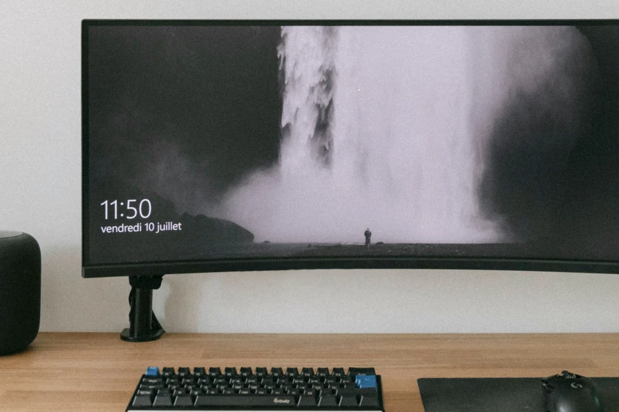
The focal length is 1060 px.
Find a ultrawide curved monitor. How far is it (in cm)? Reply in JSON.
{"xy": [369, 145], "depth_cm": 146.0}
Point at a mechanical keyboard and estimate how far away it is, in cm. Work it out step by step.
Pixel: (258, 396)
Opposite edges: (134, 396), (379, 392)
Size in pixels = √((379 - 134)² + (396 - 392)²) = 245 px
True size ≈ 28.6 cm
Depth = focal length · true size / size in pixels = 1060 · 28.6 / 245 = 123.7 cm
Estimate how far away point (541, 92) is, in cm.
144.3
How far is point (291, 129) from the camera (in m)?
1.45
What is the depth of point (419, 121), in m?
1.46
